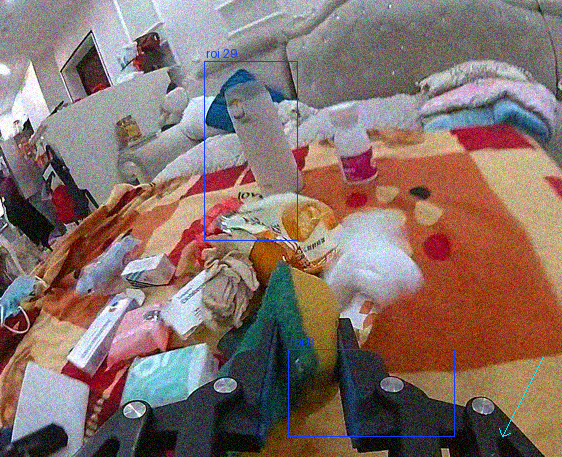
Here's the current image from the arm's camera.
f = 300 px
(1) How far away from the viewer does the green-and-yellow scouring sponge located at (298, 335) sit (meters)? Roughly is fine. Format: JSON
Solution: {"answer_m": 0.10}
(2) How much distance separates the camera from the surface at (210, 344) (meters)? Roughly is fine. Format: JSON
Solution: {"answer_m": 0.24}
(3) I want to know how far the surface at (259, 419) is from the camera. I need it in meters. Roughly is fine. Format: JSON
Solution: {"answer_m": 0.06}
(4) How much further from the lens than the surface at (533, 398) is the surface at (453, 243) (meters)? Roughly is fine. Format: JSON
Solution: {"answer_m": 0.13}
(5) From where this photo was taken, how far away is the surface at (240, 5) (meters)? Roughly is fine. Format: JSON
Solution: {"answer_m": 1.63}
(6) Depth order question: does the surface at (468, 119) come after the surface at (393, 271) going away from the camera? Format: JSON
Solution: {"answer": true}
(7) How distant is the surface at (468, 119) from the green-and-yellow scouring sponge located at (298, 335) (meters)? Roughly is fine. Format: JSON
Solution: {"answer_m": 0.96}
